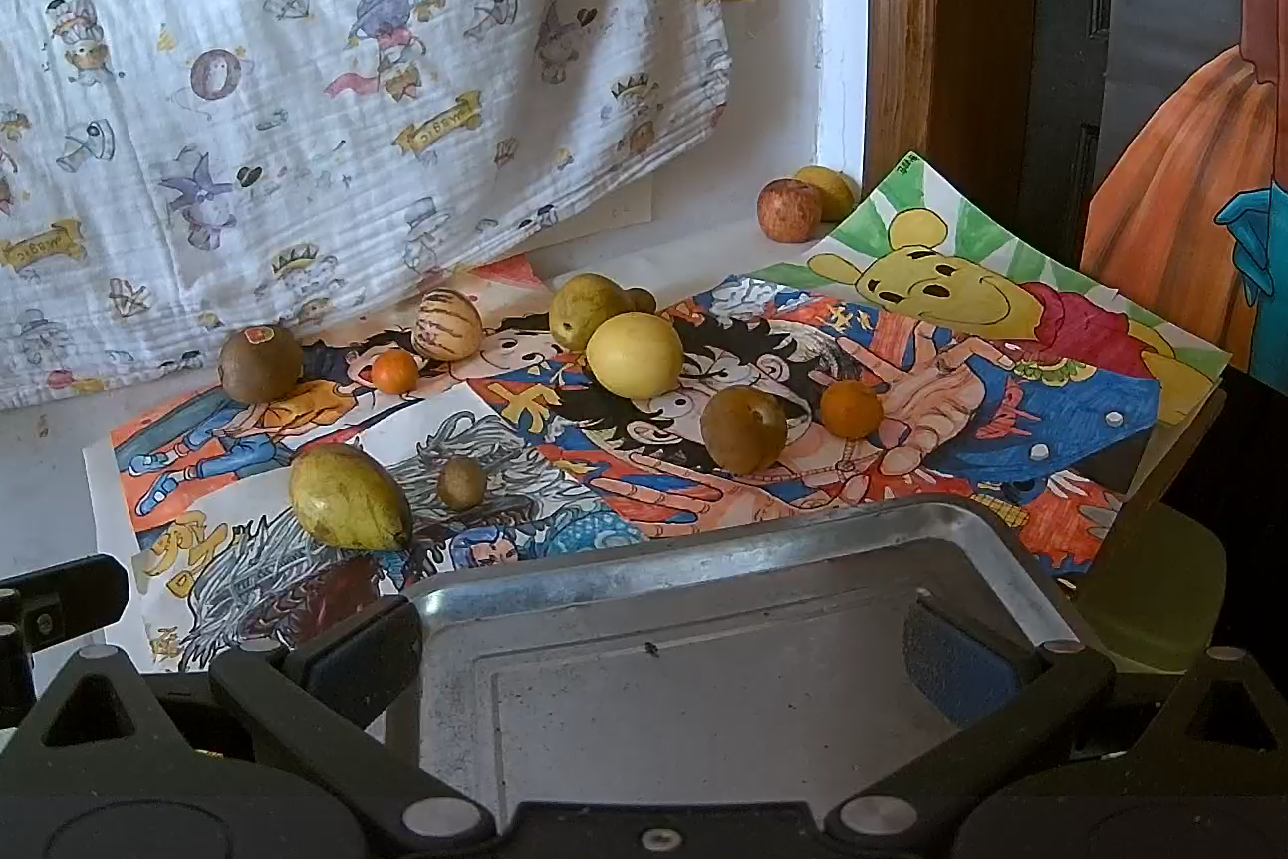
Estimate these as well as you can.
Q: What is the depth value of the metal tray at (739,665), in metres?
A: about 0.307 m
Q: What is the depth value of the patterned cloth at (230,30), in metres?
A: about 0.375 m
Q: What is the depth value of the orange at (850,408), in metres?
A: about 0.430 m
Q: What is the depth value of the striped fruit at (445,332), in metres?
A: about 0.512 m
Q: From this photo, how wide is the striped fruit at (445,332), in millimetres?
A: about 49 mm
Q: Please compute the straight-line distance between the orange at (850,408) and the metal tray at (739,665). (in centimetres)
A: about 18.4 cm
